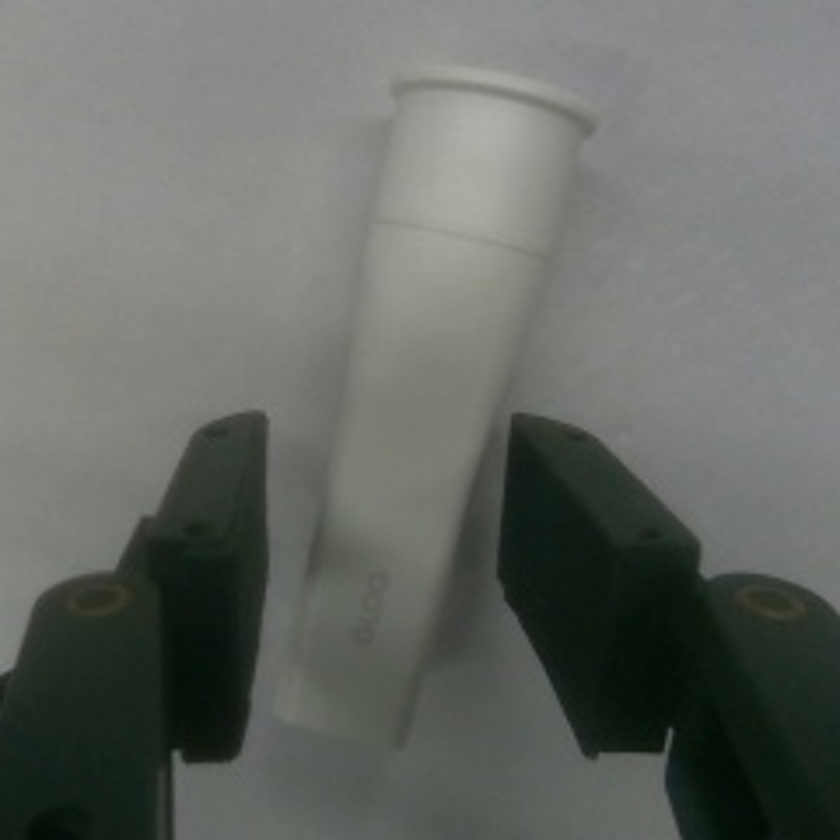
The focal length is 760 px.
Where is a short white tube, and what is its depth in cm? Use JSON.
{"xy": [463, 264], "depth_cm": 9.5}
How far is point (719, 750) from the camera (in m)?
0.06
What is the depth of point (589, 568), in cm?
7.3
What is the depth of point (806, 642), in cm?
6.0
